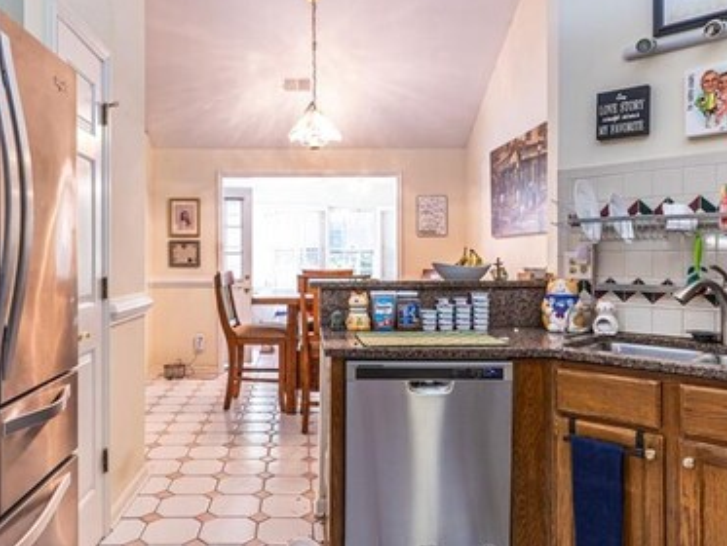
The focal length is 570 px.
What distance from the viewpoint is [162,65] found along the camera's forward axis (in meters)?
4.41

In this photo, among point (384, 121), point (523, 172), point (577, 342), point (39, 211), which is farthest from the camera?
point (384, 121)

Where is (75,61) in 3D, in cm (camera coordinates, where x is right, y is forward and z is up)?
(-111, 206, 81)

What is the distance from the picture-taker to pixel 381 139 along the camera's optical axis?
5.51m

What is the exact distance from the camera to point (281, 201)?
8.19 metres

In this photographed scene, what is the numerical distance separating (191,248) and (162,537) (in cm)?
344

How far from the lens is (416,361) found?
1.98 meters

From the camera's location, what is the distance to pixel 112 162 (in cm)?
240

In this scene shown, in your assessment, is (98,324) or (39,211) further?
(98,324)

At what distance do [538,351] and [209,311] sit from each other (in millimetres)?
3957

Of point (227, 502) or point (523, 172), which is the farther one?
point (523, 172)

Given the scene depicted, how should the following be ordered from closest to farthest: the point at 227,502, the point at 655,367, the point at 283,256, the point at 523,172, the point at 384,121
the point at 655,367 → the point at 227,502 → the point at 523,172 → the point at 384,121 → the point at 283,256

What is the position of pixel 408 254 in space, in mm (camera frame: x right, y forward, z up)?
(433, 5751, 195)

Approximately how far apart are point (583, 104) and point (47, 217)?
2.18m

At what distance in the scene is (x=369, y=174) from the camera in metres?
5.68

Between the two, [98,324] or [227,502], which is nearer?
[98,324]

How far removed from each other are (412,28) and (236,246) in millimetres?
2749

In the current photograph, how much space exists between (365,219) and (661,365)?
21.5ft

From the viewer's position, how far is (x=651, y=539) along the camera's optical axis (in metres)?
1.87

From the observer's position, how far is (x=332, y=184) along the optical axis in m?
8.03

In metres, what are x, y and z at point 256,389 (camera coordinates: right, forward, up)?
(-0.95, 4.90, -1.00)

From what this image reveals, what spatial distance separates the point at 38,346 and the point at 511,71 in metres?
3.90

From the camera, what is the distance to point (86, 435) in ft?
7.15
